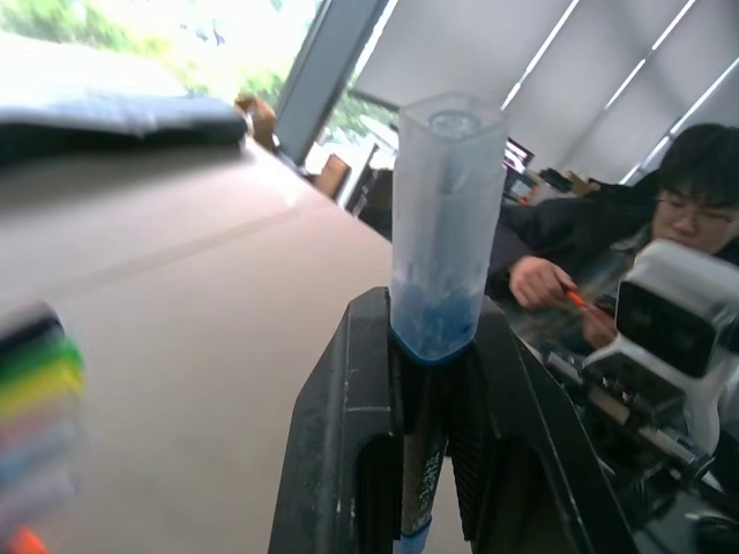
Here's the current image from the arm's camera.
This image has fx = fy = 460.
Which lies at a shorter distance from the camera: point (647, 391) or the pen at (445, 219)?
a: point (647, 391)
b: the pen at (445, 219)
b: the pen at (445, 219)

Which is nearest the camera out of point (673, 201) and point (427, 453)?
a: point (427, 453)
b: point (673, 201)
a: point (427, 453)

Estimate how far from the lens point (627, 324) is.
a: 22.1 centimeters
b: 34.7 centimeters
c: 9.0 centimeters
d: 14.1 centimeters
a: 22.1 centimeters

Checking: how far is point (673, 201) from the pen at (445, 219)?
a: 224.7 centimeters
b: 103.5 centimeters
c: 488.0 centimeters
b: 103.5 centimeters

Which is farther away in this picture, point (439, 426) or point (248, 226)?
a: point (439, 426)
b: point (248, 226)
b: point (248, 226)

What's the depth of point (449, 240) in this frame?
a: 3.4 centimeters
b: 6.1 centimeters
c: 11.0 centimeters
d: 19.7 centimeters
b: 6.1 centimeters

